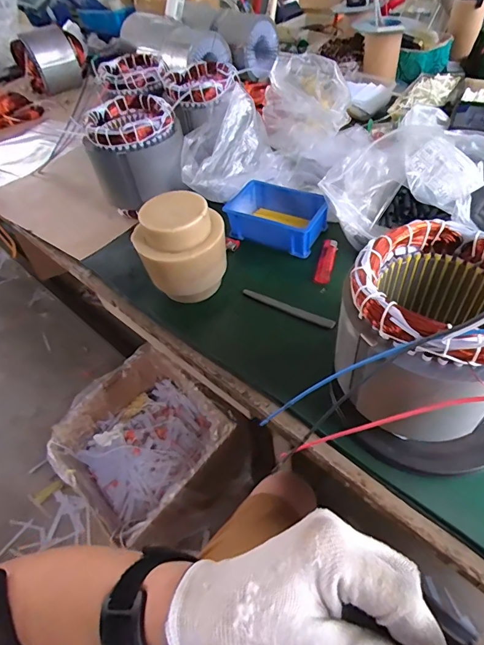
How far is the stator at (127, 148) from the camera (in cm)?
67.9
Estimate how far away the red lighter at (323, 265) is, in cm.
57.5
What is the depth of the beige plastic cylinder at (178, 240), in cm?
52.6
